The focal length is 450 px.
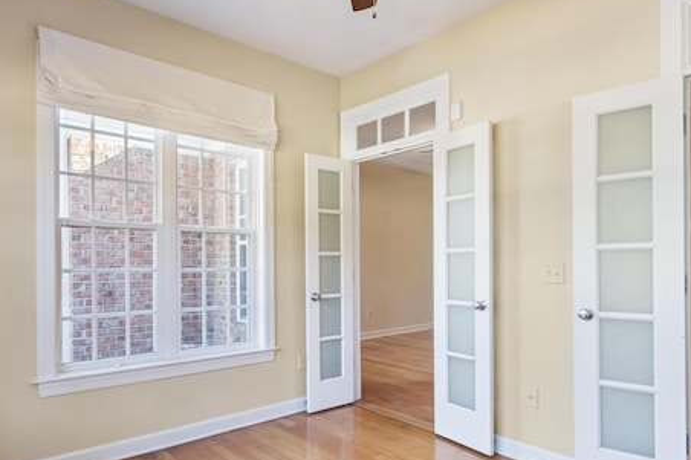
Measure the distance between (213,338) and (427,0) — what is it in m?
2.82

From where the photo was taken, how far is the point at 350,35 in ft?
11.4

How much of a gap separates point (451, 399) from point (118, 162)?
2.82 m

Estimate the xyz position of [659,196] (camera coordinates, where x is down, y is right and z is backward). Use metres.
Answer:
(-0.16, 1.57, -2.31)

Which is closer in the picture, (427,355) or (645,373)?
(645,373)

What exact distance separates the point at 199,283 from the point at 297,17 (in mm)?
2038

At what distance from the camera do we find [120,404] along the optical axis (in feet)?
9.15

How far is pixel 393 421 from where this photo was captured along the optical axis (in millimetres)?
3494

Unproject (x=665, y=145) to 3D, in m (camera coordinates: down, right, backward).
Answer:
(-0.41, 1.59, -2.31)

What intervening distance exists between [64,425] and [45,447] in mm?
144

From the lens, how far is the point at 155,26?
10.3 ft

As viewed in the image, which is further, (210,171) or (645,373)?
(210,171)

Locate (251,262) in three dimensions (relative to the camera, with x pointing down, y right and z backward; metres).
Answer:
(0.27, -0.78, -3.61)

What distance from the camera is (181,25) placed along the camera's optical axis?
3.26 m

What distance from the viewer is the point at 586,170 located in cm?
252

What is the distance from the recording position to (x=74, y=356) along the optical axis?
2.73 m

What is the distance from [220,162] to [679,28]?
2.93m

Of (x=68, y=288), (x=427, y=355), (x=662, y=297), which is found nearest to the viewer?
(x=662, y=297)

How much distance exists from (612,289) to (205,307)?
2676 mm

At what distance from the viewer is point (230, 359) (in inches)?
131

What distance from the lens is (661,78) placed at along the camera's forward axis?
2.35 metres

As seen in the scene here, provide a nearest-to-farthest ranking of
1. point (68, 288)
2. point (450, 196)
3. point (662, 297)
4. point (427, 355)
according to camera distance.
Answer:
point (662, 297) < point (68, 288) < point (450, 196) < point (427, 355)
